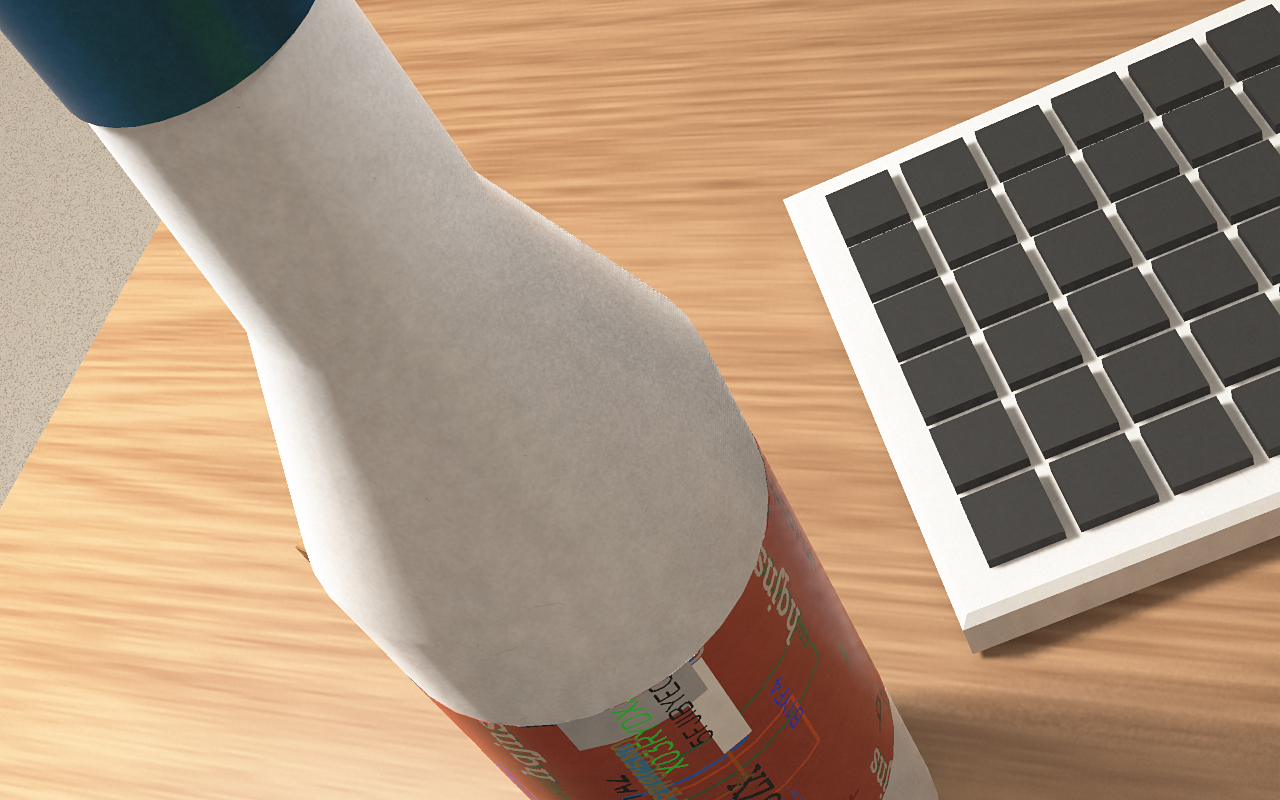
Please report the distance between the lens and the spot at [1176, 61].
Answer: ~38.2 cm
How far are the spot at [1218, 345] and the spot at [881, 492] from each other?
Answer: ~7.6 cm
What's the distance from my viewpoint to the spot at [881, 492]?
Answer: ~36.2 cm
Is the spot at [263, 529] or is the spot at [1079, 535] the farther one from the camera?
Answer: the spot at [263, 529]
Find the distance between the spot at [1061, 5] and the camera.
Answer: ~43.1 cm
How far from the camera would you say the spot at [1218, 345] is?
Answer: ~33.4 cm
